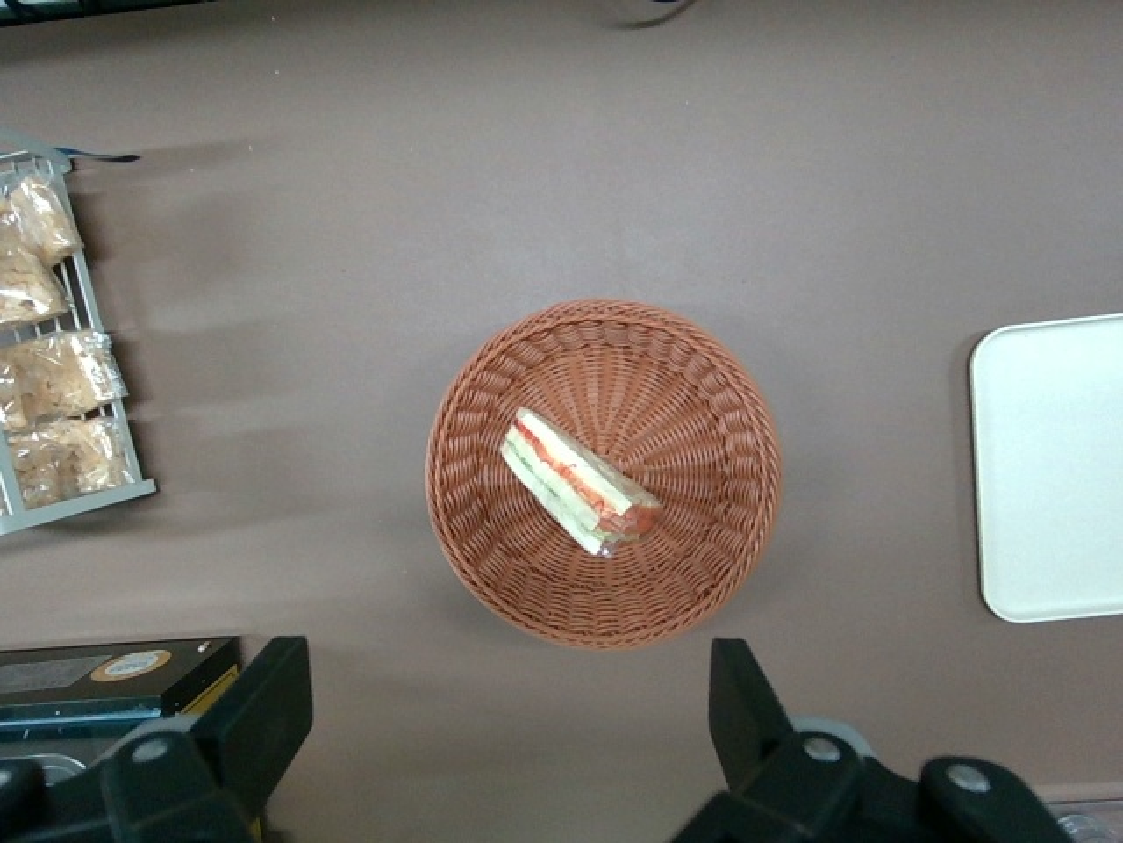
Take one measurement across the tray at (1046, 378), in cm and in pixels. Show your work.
Actual size ≈ 26.6 cm
Edge pixels: (1046, 324), (1046, 620)
Size in pixels = 620 − 324 = 296 px
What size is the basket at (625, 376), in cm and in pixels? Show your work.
Actual size ≈ 29.2 cm
Edge pixels: (427, 475), (779, 475)
Size in pixels = 779 − 427 = 352 px
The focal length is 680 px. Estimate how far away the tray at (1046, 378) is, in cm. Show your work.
Distance from the camera = focal length × actual size / size in pixels = 680 × 26.6 / 296 = 61.1 cm
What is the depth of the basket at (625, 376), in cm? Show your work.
Distance from the camera = focal length × actual size / size in pixels = 680 × 29.2 / 352 = 56.4 cm
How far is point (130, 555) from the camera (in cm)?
65.2
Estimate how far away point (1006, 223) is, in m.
0.583
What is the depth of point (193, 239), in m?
0.618
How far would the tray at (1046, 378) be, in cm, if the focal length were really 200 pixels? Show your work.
Distance from the camera = focal length × actual size / size in pixels = 200 × 26.6 / 296 = 18.0 cm
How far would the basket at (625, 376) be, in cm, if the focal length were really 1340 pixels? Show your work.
Distance from the camera = focal length × actual size / size in pixels = 1340 × 29.2 / 352 = 111.2 cm
